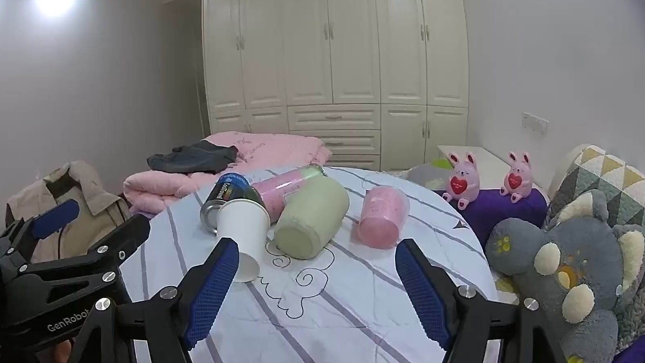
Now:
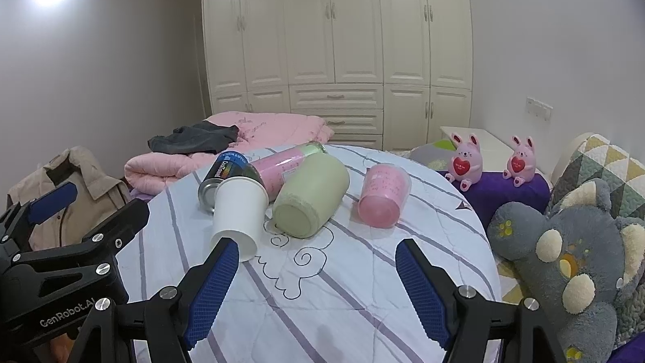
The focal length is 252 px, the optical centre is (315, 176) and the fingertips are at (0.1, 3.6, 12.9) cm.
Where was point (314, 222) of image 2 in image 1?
[316, 244]
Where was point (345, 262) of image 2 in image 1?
[346, 282]
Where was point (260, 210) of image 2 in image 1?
[262, 231]
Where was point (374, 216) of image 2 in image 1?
[374, 237]
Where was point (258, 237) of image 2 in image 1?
[261, 257]
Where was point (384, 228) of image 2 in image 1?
[384, 249]
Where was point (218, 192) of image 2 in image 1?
[220, 214]
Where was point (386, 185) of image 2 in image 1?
[385, 207]
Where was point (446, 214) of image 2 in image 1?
[444, 233]
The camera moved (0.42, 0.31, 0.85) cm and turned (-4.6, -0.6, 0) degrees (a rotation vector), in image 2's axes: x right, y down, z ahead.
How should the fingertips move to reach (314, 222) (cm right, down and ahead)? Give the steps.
In image 1: (316, 244)
Lens distortion: small
Without the rotation = (316, 244) rotated by (4.6, 0.6, 0) degrees = (319, 223)
Disparity in x = 319 - 314 = 5 px, too small to triangulate
Estimated depth ~ 27.9 cm
Right of the camera = (x - centre x) * depth / focal length = (314 - 315) * 27.9 / 252 = -0.1 cm
Down from the camera = (y - centre y) * depth / focal length = (222 - 176) * 27.9 / 252 = 5.1 cm
Offset = (right, down, depth) - fingertips = (-0.1, 5.1, 27.9) - (0.1, 3.6, 12.9) = (-0.2, 1.5, 15.0) cm
Would closing now pinch that exact spot? no
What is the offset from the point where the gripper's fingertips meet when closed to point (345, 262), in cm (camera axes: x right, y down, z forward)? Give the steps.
In image 1: (346, 282)
Lens distortion: small
Without the rotation = (346, 282) rotated by (4.6, 0.6, 0) degrees = (348, 259)
Disparity in x = 348 - 345 = 3 px, too small to triangulate
Estimated depth ~ 25.5 cm
Right of the camera ~ 3.1 cm
Down from the camera ~ 9.1 cm
Offset = (right, down, depth) - fingertips = (3.1, 9.1, 25.5) - (0.1, 3.6, 12.9) = (3.0, 5.5, 12.6) cm
Would closing now pinch that exact spot? no
